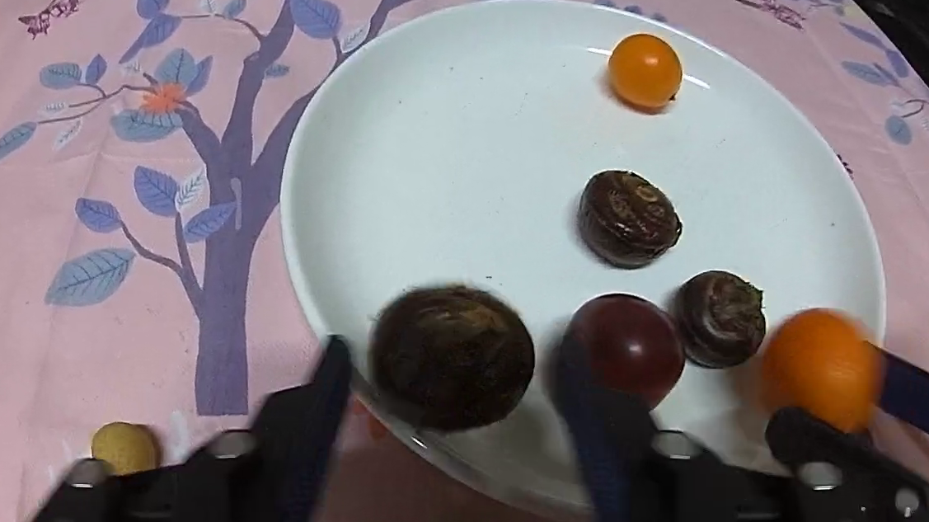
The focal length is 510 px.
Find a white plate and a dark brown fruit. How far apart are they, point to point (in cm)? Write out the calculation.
White plate: at (460, 143), depth ~ 22.5 cm
Dark brown fruit: at (453, 358), depth ~ 11.7 cm
Offset in the image plane ~ 6.8 cm
Depth offset = 22.5 - 11.7 = 10.8 cm
Distance = sqrt(offset in the image plane**2 + depth offset**2) = sqrt(6.8**2 + 10.8**2) = 12.8 cm
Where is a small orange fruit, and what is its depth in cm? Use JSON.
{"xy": [645, 71], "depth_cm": 22.6}
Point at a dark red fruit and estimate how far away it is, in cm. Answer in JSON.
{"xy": [625, 354], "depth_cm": 13.4}
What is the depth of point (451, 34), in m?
0.243
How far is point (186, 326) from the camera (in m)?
0.171
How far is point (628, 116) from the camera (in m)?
0.244
